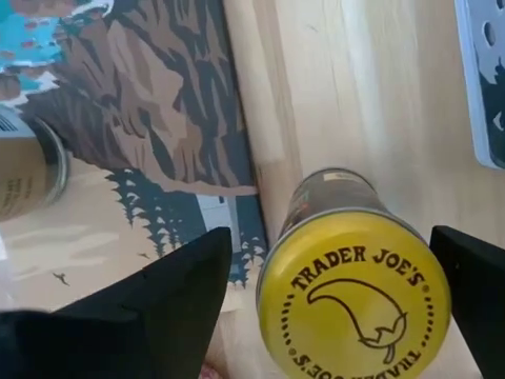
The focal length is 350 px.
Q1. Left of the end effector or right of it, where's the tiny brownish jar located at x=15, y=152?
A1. left

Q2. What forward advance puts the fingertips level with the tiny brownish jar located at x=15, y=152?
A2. 5.7cm

